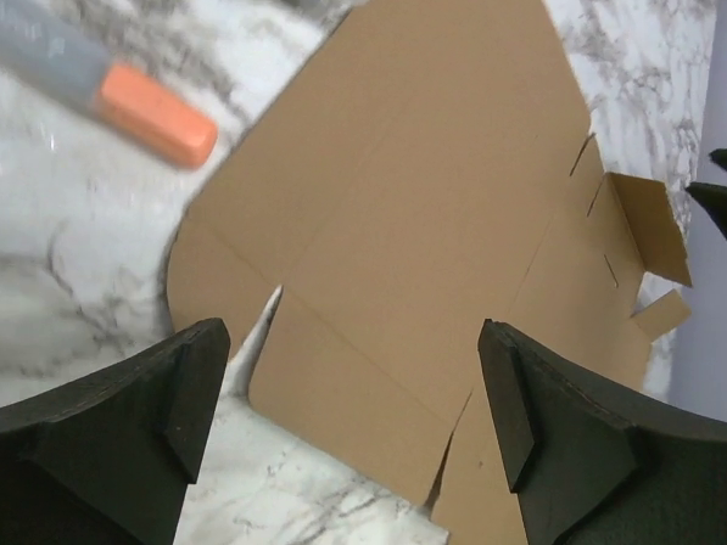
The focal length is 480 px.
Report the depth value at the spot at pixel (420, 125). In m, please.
0.296 m or so.
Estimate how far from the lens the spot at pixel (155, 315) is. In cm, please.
20.1 cm, roughly.
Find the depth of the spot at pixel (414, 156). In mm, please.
The spot at pixel (414, 156) sits about 295 mm away.
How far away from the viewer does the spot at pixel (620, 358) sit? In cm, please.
Around 56.3 cm.
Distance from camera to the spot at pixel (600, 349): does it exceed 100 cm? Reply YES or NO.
NO
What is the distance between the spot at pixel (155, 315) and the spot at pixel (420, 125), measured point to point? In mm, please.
About 190 mm apart.
